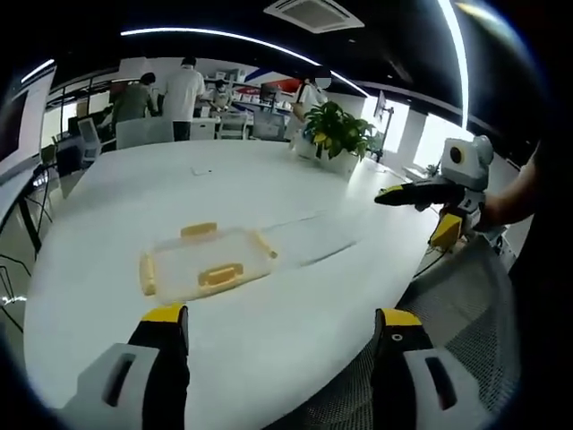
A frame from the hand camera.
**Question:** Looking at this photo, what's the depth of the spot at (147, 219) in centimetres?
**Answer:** about 30.0 cm

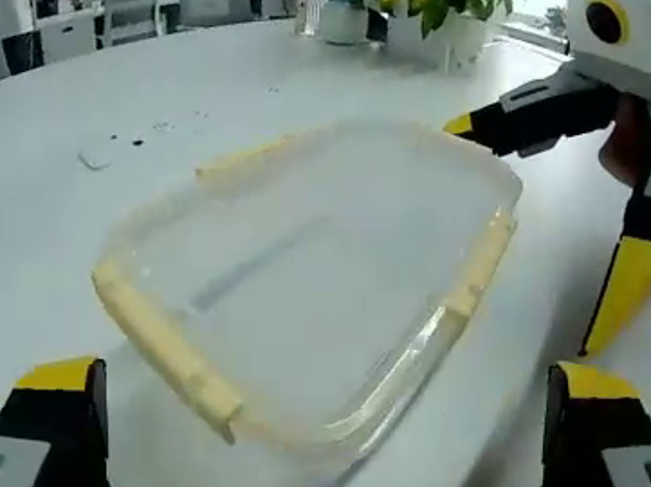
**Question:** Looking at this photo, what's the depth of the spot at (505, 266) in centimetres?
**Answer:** about 23.0 cm

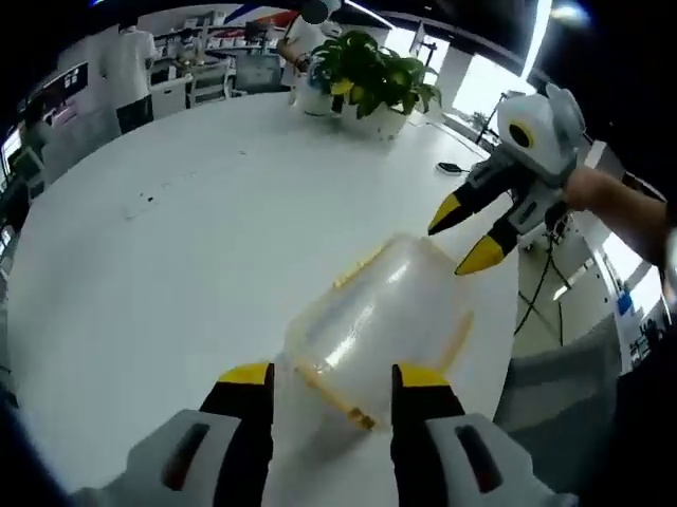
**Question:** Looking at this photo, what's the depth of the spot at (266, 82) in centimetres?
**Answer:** about 177.7 cm

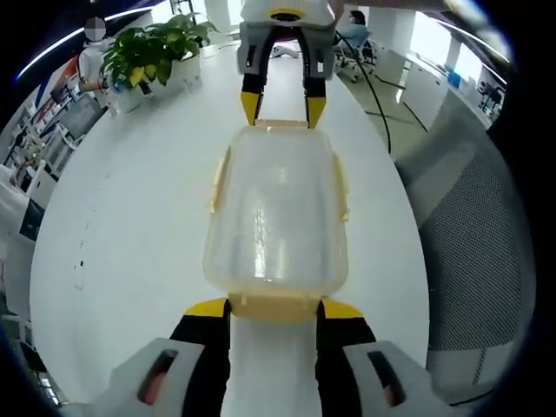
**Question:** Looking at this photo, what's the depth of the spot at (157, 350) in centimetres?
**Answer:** about 4.6 cm

